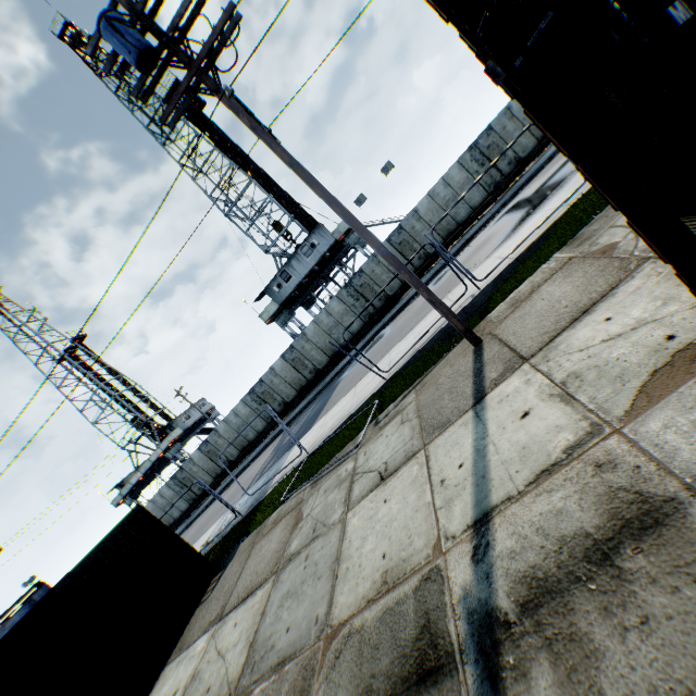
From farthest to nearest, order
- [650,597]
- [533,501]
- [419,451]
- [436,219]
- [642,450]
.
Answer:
[436,219] → [419,451] → [533,501] → [642,450] → [650,597]

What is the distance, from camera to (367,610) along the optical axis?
394 cm

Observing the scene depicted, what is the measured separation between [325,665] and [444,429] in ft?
10.9

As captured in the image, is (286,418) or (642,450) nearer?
(642,450)

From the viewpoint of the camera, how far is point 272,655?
4.77 metres

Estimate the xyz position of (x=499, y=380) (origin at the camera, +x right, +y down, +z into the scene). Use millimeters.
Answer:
(2323, 491, 5328)

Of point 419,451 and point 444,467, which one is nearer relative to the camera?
point 444,467

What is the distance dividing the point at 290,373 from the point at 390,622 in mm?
22690

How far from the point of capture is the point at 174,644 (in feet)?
27.1

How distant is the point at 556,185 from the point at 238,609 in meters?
15.8

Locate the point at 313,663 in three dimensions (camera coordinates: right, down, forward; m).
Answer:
(-0.39, 3.62, 3.99)

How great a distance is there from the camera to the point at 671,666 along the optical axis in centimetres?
181

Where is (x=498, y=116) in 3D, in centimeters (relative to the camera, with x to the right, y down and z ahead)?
(867, -1330, 2003)

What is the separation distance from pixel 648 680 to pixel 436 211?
22.7 meters

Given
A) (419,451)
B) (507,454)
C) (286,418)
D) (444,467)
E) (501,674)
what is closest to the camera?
(501,674)

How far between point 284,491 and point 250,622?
15.2 ft

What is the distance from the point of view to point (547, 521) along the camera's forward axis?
2.97 m

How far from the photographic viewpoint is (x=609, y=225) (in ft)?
20.4

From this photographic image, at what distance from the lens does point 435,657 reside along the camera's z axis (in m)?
2.88

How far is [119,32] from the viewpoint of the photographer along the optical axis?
5.75 metres

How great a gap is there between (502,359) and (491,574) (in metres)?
3.49

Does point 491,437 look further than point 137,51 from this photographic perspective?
No

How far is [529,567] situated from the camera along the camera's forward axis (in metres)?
2.81
